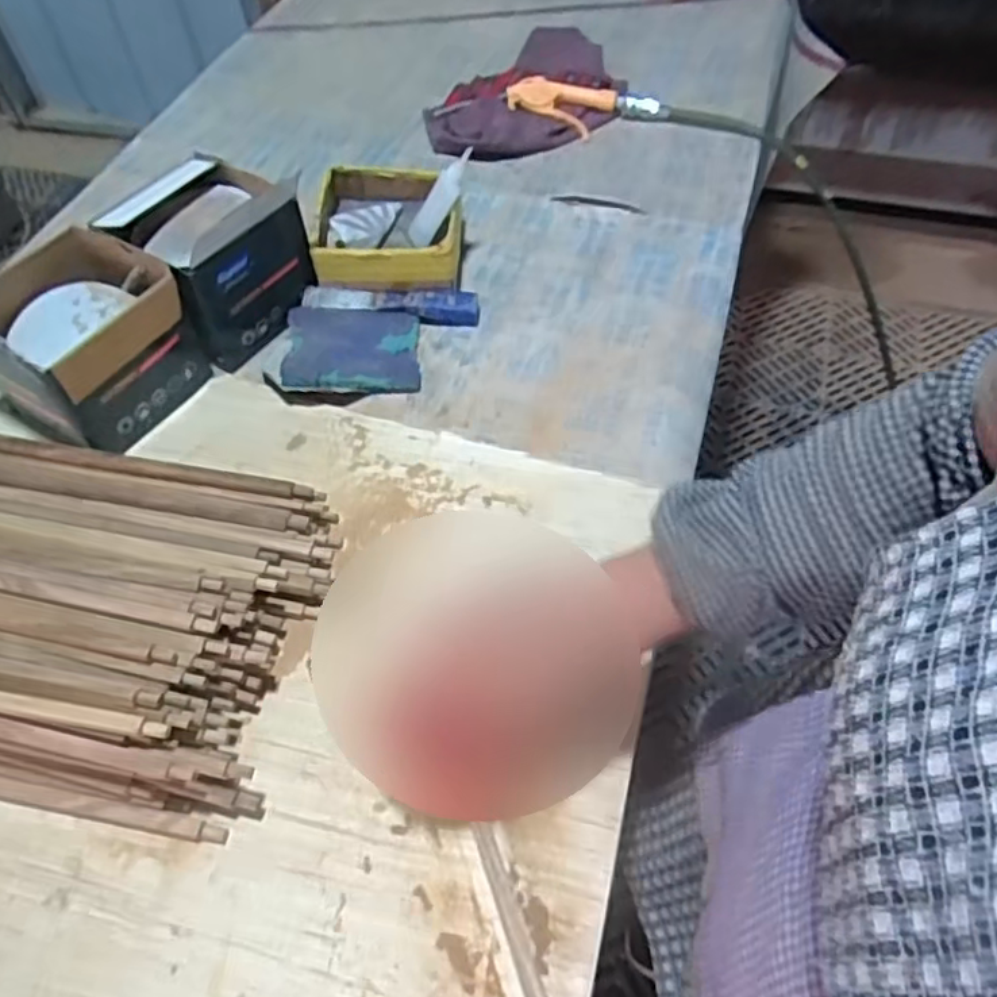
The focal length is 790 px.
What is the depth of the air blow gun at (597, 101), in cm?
96.3
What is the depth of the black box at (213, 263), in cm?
73.6
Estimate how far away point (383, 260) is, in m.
0.767
